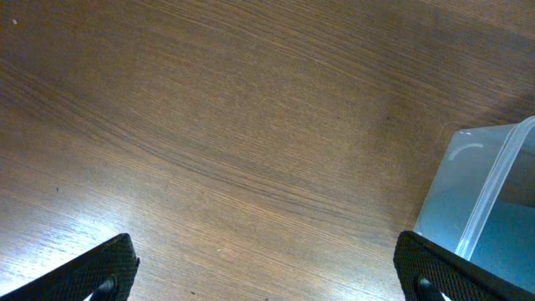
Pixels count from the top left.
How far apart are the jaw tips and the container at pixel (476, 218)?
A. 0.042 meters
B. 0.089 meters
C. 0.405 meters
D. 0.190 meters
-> D
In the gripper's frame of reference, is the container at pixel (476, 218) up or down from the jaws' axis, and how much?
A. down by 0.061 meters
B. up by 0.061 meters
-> A
